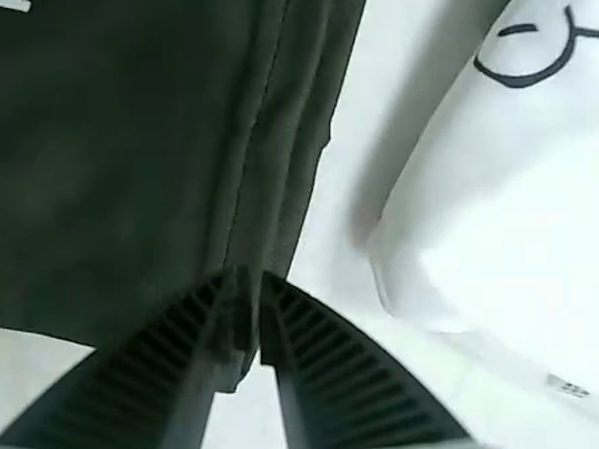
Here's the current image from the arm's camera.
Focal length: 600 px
Guess how far the spot at [187, 95] is from the lens. 17.3 centimetres
How far back from the lens is the spot at [383, 99]? 18.7 centimetres
depth of the spot at [269, 146] 17.7 centimetres
Is distance camera to the spot at [91, 193] smaller than 8 centimetres? Yes or no? No
How far away does the spot at [456, 70] sit from the point where this was shot? 18.5 centimetres
